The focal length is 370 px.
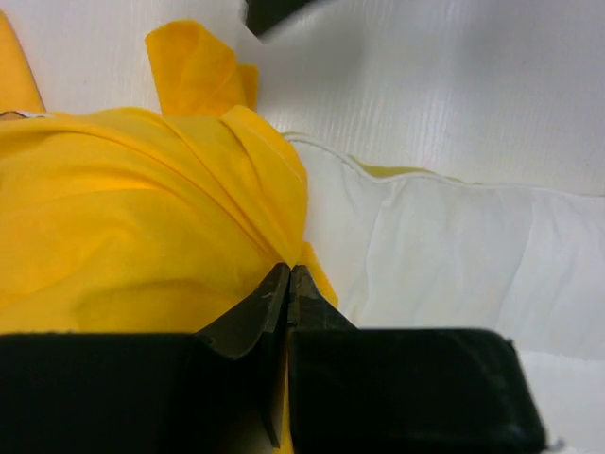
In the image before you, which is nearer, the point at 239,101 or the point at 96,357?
the point at 96,357

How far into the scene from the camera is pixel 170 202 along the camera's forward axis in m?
0.173

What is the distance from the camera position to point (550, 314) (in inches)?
11.89

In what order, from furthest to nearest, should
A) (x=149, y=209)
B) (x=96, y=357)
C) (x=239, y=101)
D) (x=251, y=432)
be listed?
1. (x=239, y=101)
2. (x=149, y=209)
3. (x=251, y=432)
4. (x=96, y=357)

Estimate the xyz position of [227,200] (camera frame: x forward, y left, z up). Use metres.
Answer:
(0.178, 0.037, 0.014)

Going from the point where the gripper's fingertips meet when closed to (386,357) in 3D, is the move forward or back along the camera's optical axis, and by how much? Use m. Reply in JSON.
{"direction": "back", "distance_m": 0.117}

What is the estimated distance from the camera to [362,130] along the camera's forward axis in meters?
0.260

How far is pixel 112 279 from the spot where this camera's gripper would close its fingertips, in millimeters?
84

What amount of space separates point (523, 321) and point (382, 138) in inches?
7.53

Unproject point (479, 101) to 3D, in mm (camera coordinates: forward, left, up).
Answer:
(271, -130, 95)

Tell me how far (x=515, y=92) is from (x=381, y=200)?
13.3 cm

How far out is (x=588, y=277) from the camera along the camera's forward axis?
30.3 cm

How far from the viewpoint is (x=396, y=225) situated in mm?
269

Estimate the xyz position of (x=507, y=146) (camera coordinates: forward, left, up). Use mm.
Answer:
(279, -155, 63)

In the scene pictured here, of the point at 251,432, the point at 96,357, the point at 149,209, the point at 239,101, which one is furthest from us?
the point at 239,101

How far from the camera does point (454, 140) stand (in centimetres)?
27.2

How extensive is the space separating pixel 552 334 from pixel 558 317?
15 millimetres

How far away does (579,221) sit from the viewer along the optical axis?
0.296 meters

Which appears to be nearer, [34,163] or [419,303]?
[34,163]

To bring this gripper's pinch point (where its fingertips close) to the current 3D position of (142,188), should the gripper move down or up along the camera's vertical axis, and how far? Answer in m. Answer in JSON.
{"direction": "up", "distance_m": 0.036}

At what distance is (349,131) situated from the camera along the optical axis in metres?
0.259

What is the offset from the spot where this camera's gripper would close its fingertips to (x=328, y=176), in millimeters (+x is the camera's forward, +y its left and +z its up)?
(107, -22, 53)

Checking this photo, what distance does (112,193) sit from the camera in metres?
0.171

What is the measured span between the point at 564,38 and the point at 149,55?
0.985ft

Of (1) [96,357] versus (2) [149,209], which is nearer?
(1) [96,357]

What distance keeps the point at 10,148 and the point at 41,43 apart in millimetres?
96

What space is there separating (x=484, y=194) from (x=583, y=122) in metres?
0.100
